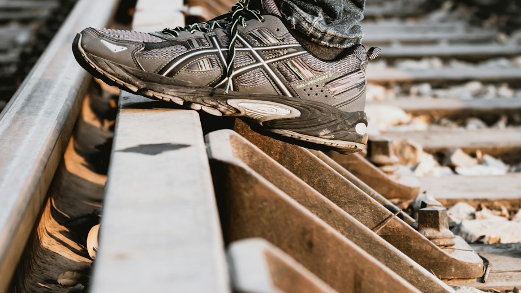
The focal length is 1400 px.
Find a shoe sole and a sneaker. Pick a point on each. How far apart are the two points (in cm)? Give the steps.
Shoe sole: pixel (242, 106), depth ≈ 131.1 cm
Sneaker: pixel (239, 70), depth ≈ 131.3 cm
Difference across the image ≈ 3.3 cm
Depth difference = 131.3 - 131.1 = 0.2 cm
Total distance = √(difference across the image² + depth difference²) = √(3.3² + 0.2²) = 3.3 cm
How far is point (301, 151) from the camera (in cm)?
134.8
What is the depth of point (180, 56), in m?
1.306
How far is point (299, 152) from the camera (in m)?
1.350
